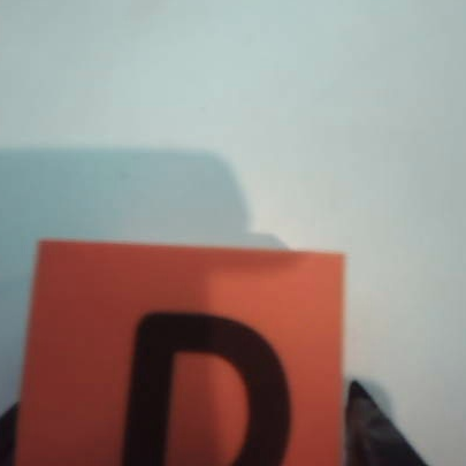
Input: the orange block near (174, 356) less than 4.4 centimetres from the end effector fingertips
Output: Yes.
